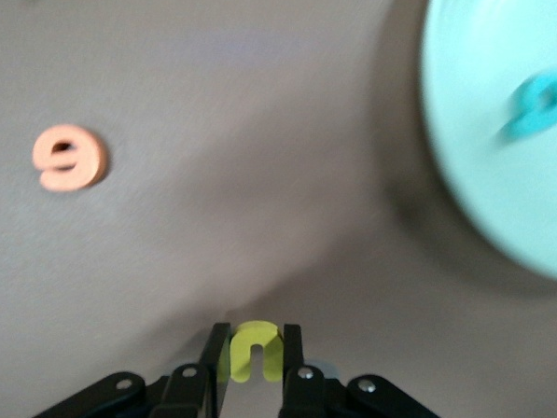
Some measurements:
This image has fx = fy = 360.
> How far off is the green plate at x=491, y=102 from whoever took this picture?
170 mm
> How far from the green plate at x=491, y=102 is pixel x=217, y=328?
163 mm
> is pixel x=33, y=280 closer than 300 mm to the camera
Yes
> How far away from the viewer does pixel x=72, y=75 sit?
154 mm
> How much further away from here is pixel x=348, y=237 than pixel x=217, y=328?
23 mm
> Need depth of pixel x=309, y=236 from the camera.
172 mm
> What's the distance to pixel x=155, y=273 from the camera position?
166 mm
